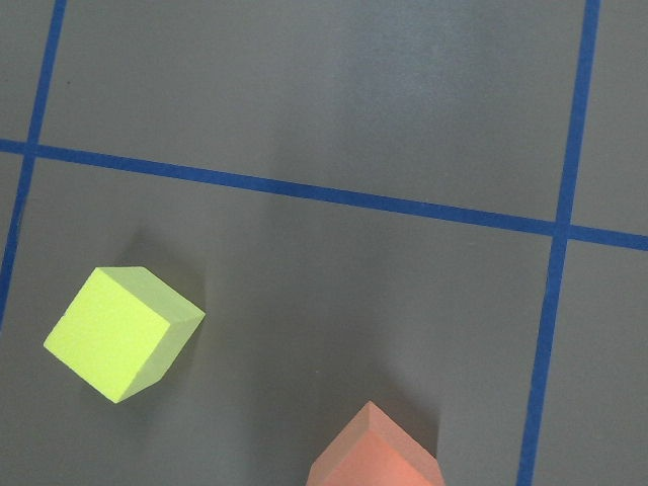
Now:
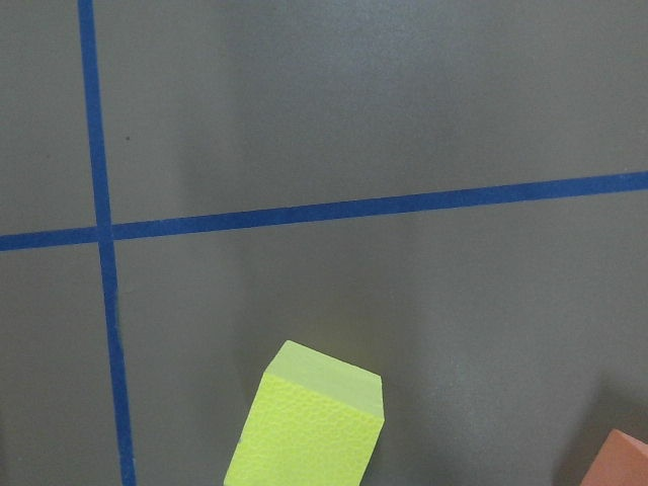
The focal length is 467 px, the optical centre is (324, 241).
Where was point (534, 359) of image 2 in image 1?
[324, 340]
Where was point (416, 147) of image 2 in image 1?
[288, 174]
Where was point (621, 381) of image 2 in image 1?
[379, 374]
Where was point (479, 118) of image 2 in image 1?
[332, 168]
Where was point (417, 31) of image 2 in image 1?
[310, 102]
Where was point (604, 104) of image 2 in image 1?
[414, 182]
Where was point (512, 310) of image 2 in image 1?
[319, 301]
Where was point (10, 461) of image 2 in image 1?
out of view
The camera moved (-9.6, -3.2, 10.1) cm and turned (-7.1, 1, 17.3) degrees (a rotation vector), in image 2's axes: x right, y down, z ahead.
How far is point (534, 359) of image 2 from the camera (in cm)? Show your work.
In image 1: (324, 340)
Lens distortion: small
Without the rotation = (324, 340) rotated by (7.1, -1, -17.3) degrees = (336, 278)
Disparity in x = 336 - 534 = -198 px
Pixels from centre = 336 - 324 = 12 px
Depth = (focal length * move right - pixels from centre * move ahead) / disparity = (467 * (-9.6) - 12 * 10.1) / (-198) = (-4483.2 - 121.2) / (-198) = -4604.4 / (-198) = 23.3 cm
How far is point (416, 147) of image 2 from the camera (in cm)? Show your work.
In image 1: (288, 174)
Lens distortion: small
Without the rotation = (288, 174) rotated by (7.1, -1, -17.3) degrees = (251, 130)
Disparity in x = 251 - 416 = -165 px
Pixels from centre = 251 - 324 = -73 px
Depth = (focal length * move right - pixels from centre * move ahead) / disparity = (467 * (-9.6) - (-73) * 10.1) / (-165) = (-4483.2 - (-737.3)) / (-165) = -3745.9 / (-165) = 22.7 cm
